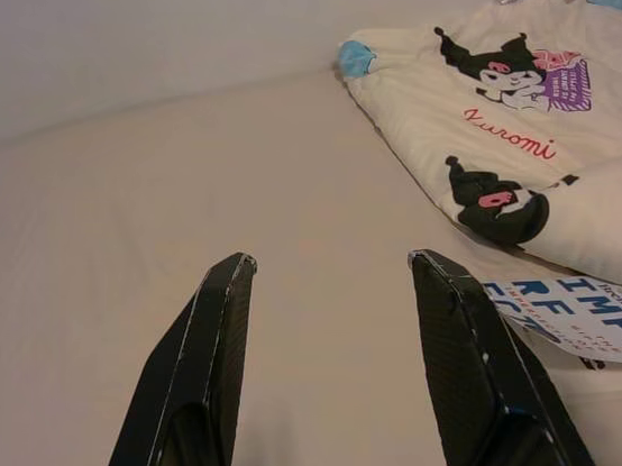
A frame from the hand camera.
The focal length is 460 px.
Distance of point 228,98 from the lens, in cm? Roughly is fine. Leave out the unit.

83

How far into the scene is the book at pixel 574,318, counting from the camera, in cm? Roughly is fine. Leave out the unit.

48

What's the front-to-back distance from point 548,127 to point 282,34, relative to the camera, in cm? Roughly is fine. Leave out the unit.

13

